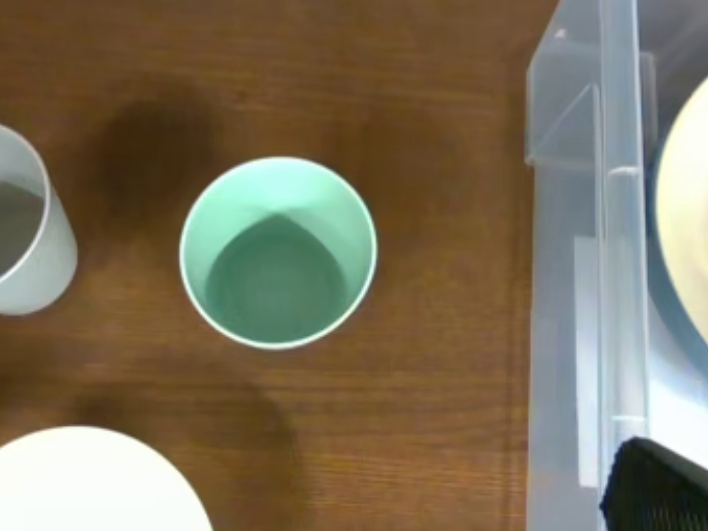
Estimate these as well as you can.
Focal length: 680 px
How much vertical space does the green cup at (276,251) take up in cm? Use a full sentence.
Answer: The green cup at (276,251) rises 7.8 centimetres from the table.
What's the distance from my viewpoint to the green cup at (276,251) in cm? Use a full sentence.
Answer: Seen from the camera, the green cup at (276,251) lies at a depth of 34.6 centimetres.
